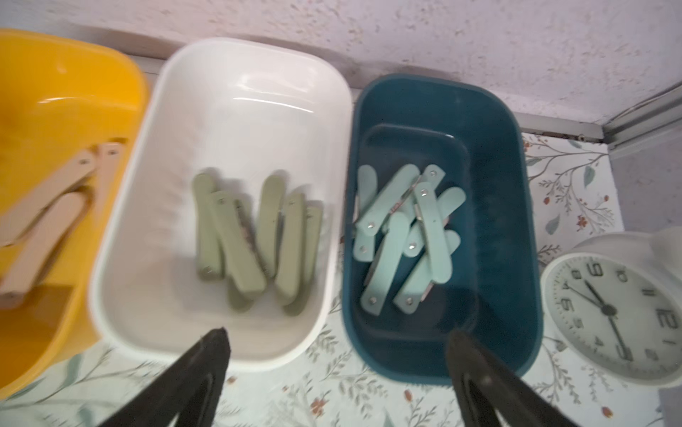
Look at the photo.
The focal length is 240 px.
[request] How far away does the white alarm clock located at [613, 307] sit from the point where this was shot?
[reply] Around 8.0 inches.
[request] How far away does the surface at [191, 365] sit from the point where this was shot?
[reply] Around 2.9 inches.
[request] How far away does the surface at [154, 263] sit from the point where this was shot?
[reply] Around 8.1 inches.
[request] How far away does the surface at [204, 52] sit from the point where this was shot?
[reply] Around 8.5 inches.
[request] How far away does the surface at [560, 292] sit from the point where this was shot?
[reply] Around 9.5 inches.
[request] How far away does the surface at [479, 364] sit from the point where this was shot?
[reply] Around 3.0 inches.
